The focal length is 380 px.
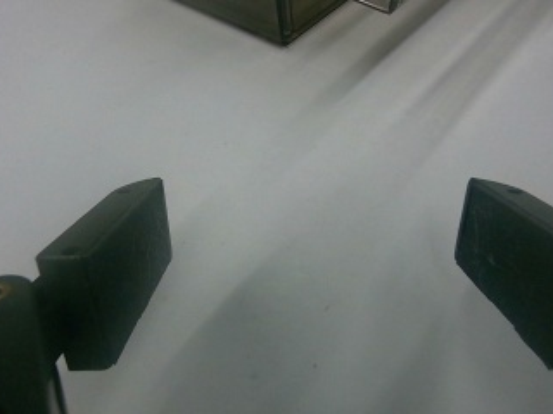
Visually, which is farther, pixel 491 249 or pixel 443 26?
pixel 443 26

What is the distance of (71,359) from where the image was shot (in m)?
0.062

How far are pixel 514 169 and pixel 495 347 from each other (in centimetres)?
6.5

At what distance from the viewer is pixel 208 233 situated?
131 mm

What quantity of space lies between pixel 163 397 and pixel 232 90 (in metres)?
0.128

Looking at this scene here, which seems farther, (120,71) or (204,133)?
(120,71)

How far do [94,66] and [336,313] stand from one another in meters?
0.178

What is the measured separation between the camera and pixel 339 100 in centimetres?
16.1

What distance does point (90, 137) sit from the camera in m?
0.167

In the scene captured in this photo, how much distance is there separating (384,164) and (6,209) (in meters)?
0.147

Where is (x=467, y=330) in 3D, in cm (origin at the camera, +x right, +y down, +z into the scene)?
(5.3, 3.4, 10.2)

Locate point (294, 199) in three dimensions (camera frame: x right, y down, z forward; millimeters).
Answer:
(7, -3, 135)

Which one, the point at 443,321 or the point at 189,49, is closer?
the point at 443,321

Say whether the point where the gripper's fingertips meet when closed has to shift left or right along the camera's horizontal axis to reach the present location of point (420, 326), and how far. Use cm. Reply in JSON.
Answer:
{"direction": "right", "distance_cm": 2.7}

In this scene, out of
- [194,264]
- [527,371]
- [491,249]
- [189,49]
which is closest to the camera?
[491,249]

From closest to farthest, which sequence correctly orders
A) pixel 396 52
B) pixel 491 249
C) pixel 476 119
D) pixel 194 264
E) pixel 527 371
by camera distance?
pixel 491 249 < pixel 527 371 < pixel 194 264 < pixel 476 119 < pixel 396 52

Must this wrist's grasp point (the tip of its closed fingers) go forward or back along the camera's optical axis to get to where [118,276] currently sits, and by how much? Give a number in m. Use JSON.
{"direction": "back", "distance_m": 0.046}

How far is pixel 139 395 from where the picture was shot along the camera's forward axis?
104 millimetres

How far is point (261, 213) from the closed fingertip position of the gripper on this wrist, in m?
0.029

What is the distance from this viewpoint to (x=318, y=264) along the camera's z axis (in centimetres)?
11.9

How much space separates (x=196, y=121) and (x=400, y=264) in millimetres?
104

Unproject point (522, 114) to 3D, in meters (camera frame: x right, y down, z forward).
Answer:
(0.098, -0.037, 0.145)

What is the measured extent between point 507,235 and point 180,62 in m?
0.174

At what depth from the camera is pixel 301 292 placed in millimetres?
115

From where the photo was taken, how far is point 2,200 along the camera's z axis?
15.2 centimetres

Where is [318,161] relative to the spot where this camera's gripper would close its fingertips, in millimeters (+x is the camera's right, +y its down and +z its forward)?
(3, -20, 32)

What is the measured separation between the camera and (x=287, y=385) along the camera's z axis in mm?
101
